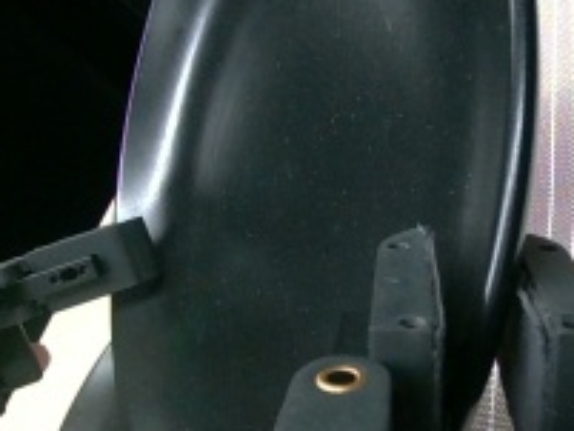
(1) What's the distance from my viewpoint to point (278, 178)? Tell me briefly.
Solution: From the viewpoint of this photo, point (278, 178) is 200 mm away.
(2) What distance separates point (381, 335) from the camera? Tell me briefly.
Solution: Point (381, 335) sits 73 mm from the camera.
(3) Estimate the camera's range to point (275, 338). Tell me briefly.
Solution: Point (275, 338) sits 181 mm from the camera.
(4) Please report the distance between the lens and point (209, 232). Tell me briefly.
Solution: From the lens, point (209, 232) is about 228 mm away.
